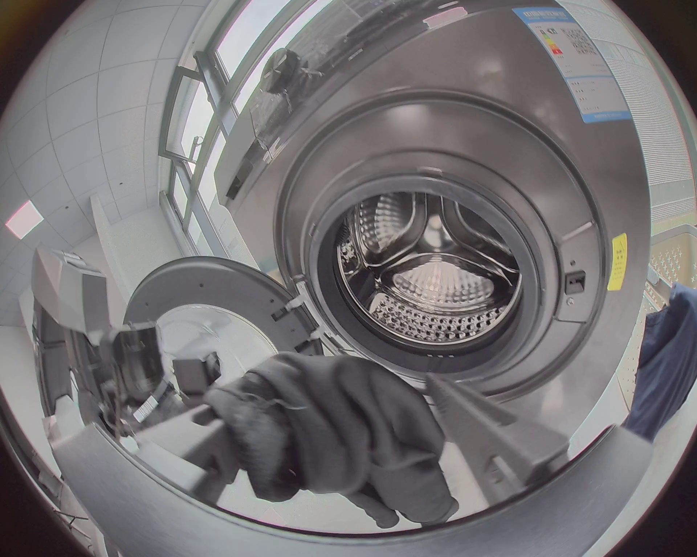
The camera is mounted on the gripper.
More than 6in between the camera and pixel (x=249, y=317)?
yep
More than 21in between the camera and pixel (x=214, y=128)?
yep
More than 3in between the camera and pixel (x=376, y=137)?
yep
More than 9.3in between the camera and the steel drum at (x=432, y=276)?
yep
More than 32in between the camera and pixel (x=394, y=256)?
nope
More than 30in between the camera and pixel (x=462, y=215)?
nope
